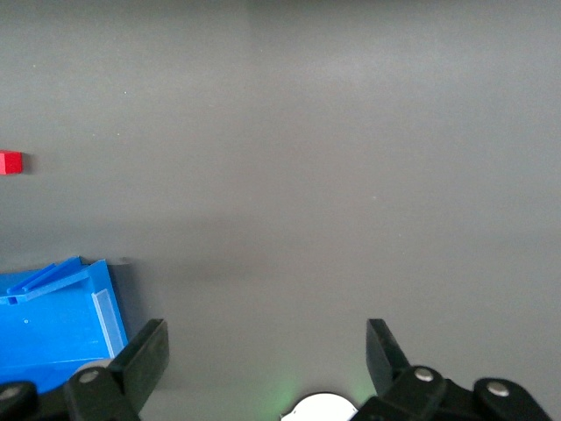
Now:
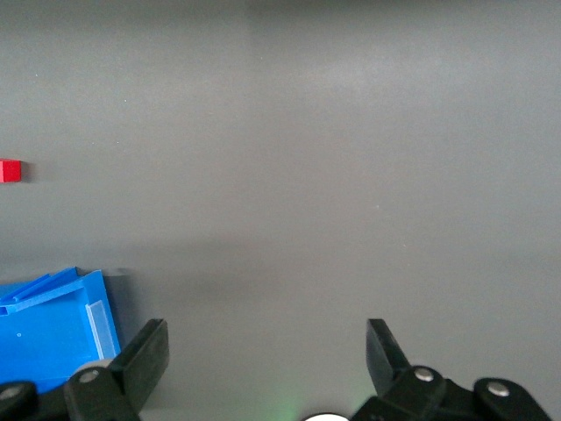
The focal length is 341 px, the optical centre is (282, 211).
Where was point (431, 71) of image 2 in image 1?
[429, 65]
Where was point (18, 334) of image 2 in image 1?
[26, 321]
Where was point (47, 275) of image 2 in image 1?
[53, 265]
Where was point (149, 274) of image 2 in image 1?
[152, 263]
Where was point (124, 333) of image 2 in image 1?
[129, 319]
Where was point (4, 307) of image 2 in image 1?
[14, 297]
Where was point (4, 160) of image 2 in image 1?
[5, 152]
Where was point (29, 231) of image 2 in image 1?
[32, 222]
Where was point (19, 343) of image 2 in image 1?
[27, 329]
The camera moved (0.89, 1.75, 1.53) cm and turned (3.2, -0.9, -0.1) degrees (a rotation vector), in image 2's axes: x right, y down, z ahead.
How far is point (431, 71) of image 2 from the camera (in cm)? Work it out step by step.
In image 1: (429, 65)
Lens distortion: small
Without the rotation = (429, 65) rotated by (-3.2, 0.9, 0.1) degrees = (432, 86)
Shift in y = 86 − 71 = 15 px
Pixels from centre = 86 − 211 = -125 px
Depth = (focal length × move down − pixels from centre × move ahead) ÷ shift = (341 × 1.75 − (-125) × 1.53) ÷ 15 = (596.75 − (-191.25)) ÷ 15 = 788 ÷ 15 = 52.5 cm
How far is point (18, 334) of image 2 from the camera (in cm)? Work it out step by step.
In image 1: (26, 321)
Lens distortion: small
Without the rotation = (26, 321) rotated by (-3.2, 0.9, 0.1) degrees = (29, 341)
Shift in x = 29 − 18 = 11 px
Pixels from centre = 29 − 282 = -253 px
Depth = (focal length × move right − pixels from centre × move ahead) ÷ shift = (341 × 0.89 − (-253) × 1.53) ÷ 11 = (303.49 − (-387.09)) ÷ 11 = 690.58 ÷ 11 = 62.8 cm
